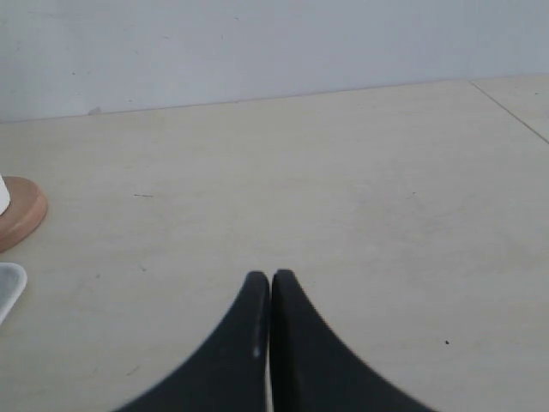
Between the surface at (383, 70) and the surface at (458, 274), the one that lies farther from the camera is the surface at (383, 70).
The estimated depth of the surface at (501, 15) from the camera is 61.1 centimetres.
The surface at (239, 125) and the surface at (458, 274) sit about 35.8 centimetres from each other.
